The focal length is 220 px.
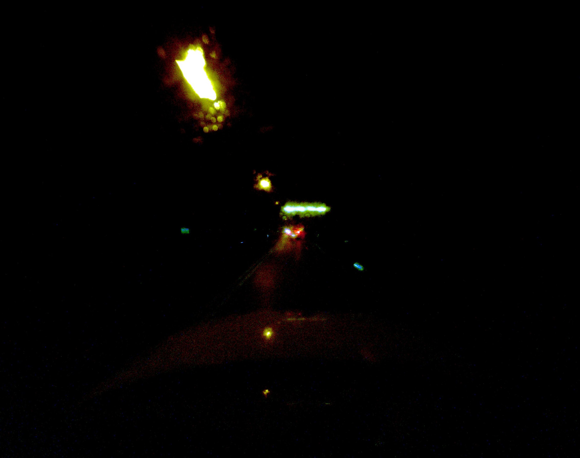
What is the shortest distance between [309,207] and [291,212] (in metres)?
3.23

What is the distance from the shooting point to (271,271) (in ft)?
26.4

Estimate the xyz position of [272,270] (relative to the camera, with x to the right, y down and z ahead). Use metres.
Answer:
(-0.81, 1.58, 8.02)

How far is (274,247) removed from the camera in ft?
60.8

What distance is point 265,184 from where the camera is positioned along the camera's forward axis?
1646 centimetres

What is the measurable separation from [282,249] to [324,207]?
1031 cm

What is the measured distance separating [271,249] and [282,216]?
2157cm

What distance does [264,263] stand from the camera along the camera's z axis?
9769mm

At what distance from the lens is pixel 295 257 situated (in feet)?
124

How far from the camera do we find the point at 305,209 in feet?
125

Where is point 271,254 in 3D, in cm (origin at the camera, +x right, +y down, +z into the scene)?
(-136, 161, 1329)

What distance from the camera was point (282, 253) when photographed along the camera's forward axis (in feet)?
125

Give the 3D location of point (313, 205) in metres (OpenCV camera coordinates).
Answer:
(3.39, -3.85, 38.04)

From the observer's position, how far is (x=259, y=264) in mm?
9360

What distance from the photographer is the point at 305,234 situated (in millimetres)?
38123
